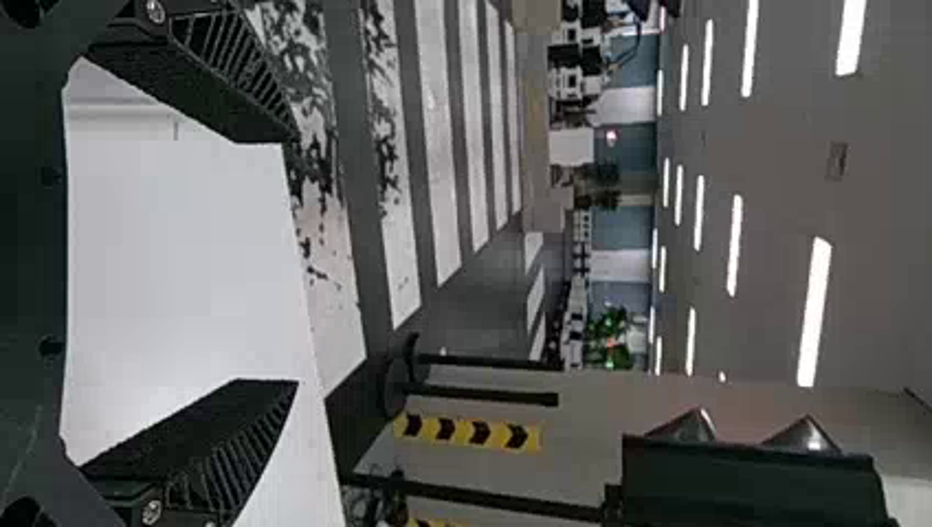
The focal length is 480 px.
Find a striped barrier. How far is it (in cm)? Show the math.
Location: (513, 438)
Opposite edges: (394, 424), (540, 441)
Apparent size = sqrt((540 - 394)^2 + (441 - 424)^2) = 147 px
Actual size: about 79.2 cm
Depth = focal length * actual size / apparent size = 480 * 79.2 / 147 = 258.6 cm
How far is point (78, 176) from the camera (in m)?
0.334
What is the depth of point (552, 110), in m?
8.972
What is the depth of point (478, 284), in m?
4.352
